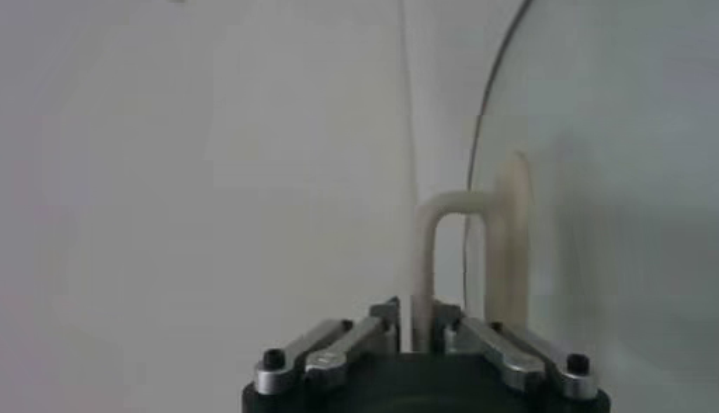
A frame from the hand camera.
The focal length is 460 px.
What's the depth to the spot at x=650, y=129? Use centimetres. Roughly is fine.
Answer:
16 centimetres
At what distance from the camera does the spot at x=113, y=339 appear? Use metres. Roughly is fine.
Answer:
0.58 metres
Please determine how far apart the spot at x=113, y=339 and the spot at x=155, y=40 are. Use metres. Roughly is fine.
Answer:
0.36 metres
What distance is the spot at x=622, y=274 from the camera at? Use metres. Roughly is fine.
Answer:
0.19 metres
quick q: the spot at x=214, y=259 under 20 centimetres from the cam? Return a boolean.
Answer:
false
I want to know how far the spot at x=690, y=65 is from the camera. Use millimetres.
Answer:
139 millimetres
